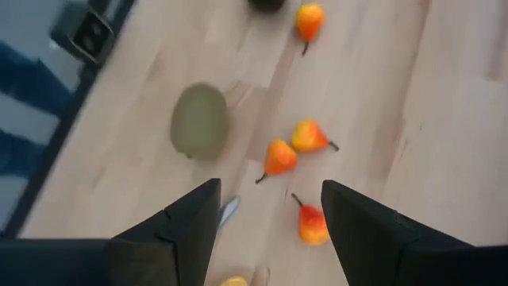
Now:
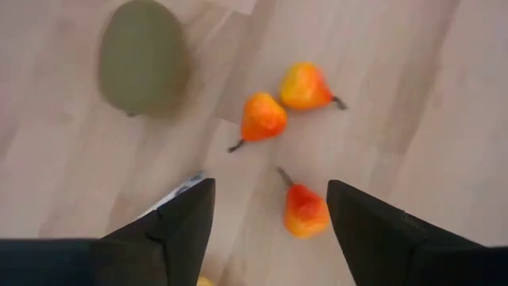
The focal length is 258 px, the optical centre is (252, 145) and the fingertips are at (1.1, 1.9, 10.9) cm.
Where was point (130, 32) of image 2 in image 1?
[194, 104]
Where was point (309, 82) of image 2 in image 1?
[312, 131]
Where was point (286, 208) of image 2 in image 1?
[299, 223]
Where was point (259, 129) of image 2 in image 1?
[277, 165]
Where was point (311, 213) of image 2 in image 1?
[318, 225]
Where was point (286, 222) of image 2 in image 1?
[300, 233]
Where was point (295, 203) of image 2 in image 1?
[305, 218]
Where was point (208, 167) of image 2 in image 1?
[240, 194]
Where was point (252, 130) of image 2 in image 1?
[272, 166]
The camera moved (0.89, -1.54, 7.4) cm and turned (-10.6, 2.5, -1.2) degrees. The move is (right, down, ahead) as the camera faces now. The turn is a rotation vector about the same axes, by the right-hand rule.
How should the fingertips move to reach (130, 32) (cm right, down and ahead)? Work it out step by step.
Same point in image 1: (194, 104)
Lens distortion: small
Corrected for the turn = (194, 104) rotated by (10.6, -2.5, 1.2) degrees = (180, 51)
Disparity in x = 180 - 130 = 50 px
Pixels from centre = 180 - 252 = -72 px
Depth = (focal length * move right - pixels from centre * move ahead) / disparity = (258 * 0.89 - (-72) * 7.4) / 50 = (229.62 - (-532.8)) / 50 = 762.42 / 50 = 15.2 cm
Right of the camera = (x - centre x) * depth / focal length = (130 - 252) * 15.2 / 258 = -7.2 cm
Down from the camera = (y - centre y) * depth / focal length = (32 - 145) * 15.2 / 258 = -6.7 cm
Offset = (right, down, depth) - fingertips = (-7.2, -6.7, 15.2) - (1.1, 1.9, 10.9) = (-8.3, -8.6, 4.3) cm
Is that point where the fingertips would close? no
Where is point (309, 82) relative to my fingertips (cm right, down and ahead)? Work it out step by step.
Same point in image 1: (312, 131)
Lens distortion: small
Corrected for the turn = (312, 131) rotated by (10.6, -2.5, 1.2) degrees = (302, 84)
Disparity in x = 302 - 309 = -7 px, too small to triangulate
Depth by eye ~ 16.1 cm
Right of the camera = (x - centre x) * depth / focal length = (309 - 252) * 16.1 / 258 = 3.6 cm
Down from the camera = (y - centre y) * depth / focal length = (82 - 145) * 16.1 / 258 = -3.9 cm
Offset = (right, down, depth) - fingertips = (3.6, -3.9, 16.1) - (1.1, 1.9, 10.9) = (2.5, -5.8, 5.2) cm
Is that point where the fingertips would close? no
